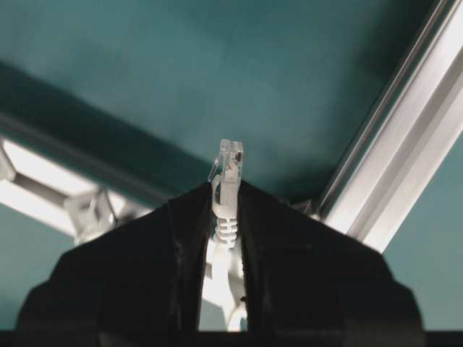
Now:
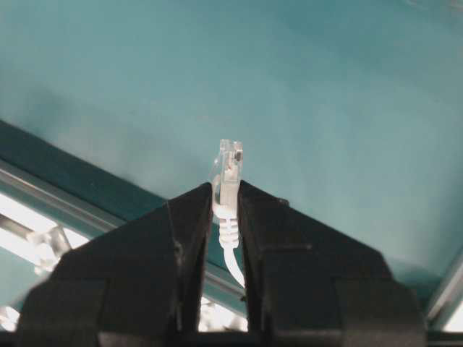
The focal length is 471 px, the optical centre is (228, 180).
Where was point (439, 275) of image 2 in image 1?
[330, 162]
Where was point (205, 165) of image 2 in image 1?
[99, 48]
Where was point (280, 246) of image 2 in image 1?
on the gripper
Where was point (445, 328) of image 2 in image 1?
[334, 206]
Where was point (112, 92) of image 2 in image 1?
out of view
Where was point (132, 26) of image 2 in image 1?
out of view
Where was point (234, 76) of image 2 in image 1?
out of view
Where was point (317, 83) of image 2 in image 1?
out of view
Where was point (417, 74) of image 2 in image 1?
out of view
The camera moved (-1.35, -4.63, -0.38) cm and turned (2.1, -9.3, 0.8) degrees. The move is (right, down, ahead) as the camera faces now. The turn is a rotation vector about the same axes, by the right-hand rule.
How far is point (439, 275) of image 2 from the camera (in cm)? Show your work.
Same point in image 1: (330, 162)
Lens distortion: small
Corrected for the turn = (330, 162) rotated by (-2.1, 9.3, -0.8) degrees = (413, 177)
Parallax in y = 177 - 275 = -98 px
Pixels from centre = 177 - 180 = -3 px
Depth = (focal length * move down - pixels from centre * move ahead) / parallax = (471 * (-4.63) - (-3) * (-0.38)) / (-98) = (-2180.73 - 1.14) / (-98) = -2181.87 / (-98) = 22.3 cm
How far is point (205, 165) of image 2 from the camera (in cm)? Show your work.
Same point in image 1: (99, 48)
Lens distortion: small
Corrected for the turn = (99, 48) rotated by (-2.1, 9.3, -0.8) degrees = (178, 71)
Parallax in y = 71 - 165 = -94 px
Pixels from centre = 71 - 180 = -109 px
Depth = (focal length * move down - pixels from centre * move ahead) / parallax = (471 * (-4.63) - (-109) * (-0.38)) / (-94) = (-2180.73 - 41.42) / (-94) = -2222.15 / (-94) = 23.6 cm
